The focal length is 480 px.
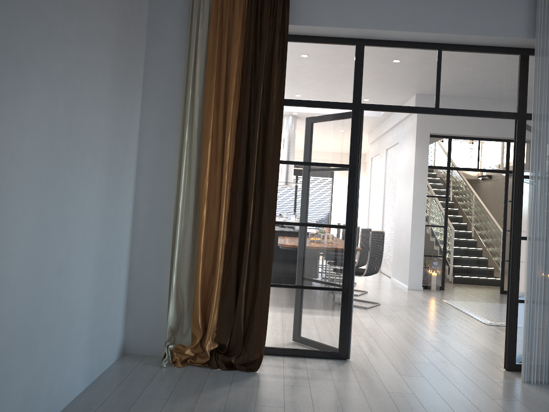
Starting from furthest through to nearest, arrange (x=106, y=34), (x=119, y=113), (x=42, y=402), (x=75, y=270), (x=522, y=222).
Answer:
(x=522, y=222) > (x=119, y=113) > (x=106, y=34) > (x=75, y=270) > (x=42, y=402)

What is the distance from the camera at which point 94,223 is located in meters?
3.00

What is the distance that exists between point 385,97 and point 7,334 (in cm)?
320

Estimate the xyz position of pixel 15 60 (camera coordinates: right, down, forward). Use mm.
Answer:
(-1103, -568, 2027)

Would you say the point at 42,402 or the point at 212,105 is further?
the point at 212,105

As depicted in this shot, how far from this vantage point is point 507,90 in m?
4.02

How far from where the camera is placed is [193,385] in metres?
3.18

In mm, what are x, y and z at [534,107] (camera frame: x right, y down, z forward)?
(2054, -679, 3758)

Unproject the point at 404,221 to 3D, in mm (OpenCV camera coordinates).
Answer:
(2352, 511, 8599)

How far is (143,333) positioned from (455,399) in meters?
2.34

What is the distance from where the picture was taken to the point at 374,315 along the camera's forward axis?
582 cm

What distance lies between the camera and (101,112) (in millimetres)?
3000

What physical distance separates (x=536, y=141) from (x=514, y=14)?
1042 mm

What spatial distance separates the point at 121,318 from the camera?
3658 mm

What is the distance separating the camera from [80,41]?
265 cm

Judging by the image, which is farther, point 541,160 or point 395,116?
point 395,116

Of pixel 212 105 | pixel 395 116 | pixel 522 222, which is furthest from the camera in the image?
pixel 395 116

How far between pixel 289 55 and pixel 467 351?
10.4 feet

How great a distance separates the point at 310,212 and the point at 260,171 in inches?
23.9

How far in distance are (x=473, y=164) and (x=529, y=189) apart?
4.89 meters

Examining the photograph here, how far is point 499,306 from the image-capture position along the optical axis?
6857 millimetres

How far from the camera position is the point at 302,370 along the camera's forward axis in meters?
3.61

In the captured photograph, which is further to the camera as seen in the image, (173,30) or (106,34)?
(173,30)
